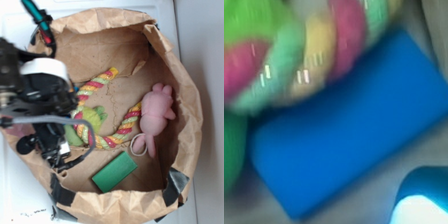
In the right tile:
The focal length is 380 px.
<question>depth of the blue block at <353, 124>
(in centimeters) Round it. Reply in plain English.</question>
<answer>Seen from the camera, the blue block at <353, 124> lies at a depth of 12 cm.</answer>
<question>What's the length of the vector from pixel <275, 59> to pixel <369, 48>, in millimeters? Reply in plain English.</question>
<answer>A straight line from pixel <275, 59> to pixel <369, 48> would be 37 mm long.</answer>
